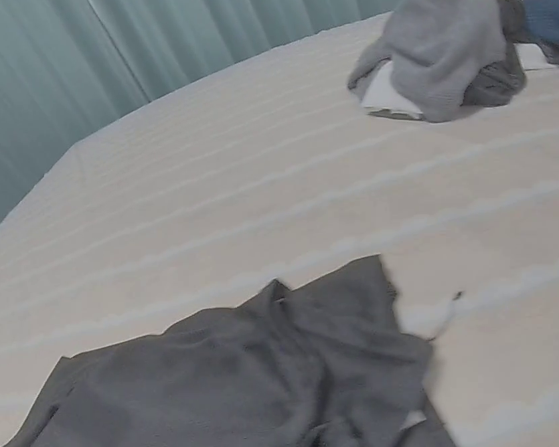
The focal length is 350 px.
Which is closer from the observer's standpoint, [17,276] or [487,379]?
[487,379]

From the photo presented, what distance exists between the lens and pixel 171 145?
662 mm

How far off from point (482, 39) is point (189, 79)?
1396 millimetres

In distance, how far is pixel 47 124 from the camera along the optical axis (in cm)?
157.7

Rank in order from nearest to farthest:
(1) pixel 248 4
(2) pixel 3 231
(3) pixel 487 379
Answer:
(3) pixel 487 379 < (2) pixel 3 231 < (1) pixel 248 4

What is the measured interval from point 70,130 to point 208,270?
1.725 metres

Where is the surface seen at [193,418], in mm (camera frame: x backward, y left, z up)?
(-172, 49, -109)

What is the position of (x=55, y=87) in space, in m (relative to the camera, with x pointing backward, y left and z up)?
(-1.477, 1.048, 0.698)

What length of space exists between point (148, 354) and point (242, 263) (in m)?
0.113

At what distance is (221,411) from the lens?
17.2 centimetres

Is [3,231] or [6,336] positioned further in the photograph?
[3,231]

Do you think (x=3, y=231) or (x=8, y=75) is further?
(x=8, y=75)

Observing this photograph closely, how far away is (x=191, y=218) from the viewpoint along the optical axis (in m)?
0.394

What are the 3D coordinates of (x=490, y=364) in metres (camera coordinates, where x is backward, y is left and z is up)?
(-0.157, -0.114, -0.069)

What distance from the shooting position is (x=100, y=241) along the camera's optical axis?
17.53 inches

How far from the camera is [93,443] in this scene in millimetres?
176

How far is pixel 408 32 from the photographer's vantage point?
1.306 ft

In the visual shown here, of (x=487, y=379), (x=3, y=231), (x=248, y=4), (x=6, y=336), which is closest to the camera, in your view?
(x=487, y=379)

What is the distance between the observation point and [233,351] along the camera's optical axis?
20.3 centimetres

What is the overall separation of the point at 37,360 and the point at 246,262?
247 millimetres

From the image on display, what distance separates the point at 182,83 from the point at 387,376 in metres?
1.620

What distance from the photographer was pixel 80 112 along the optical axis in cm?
156.3

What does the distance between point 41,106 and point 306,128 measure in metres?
1.670
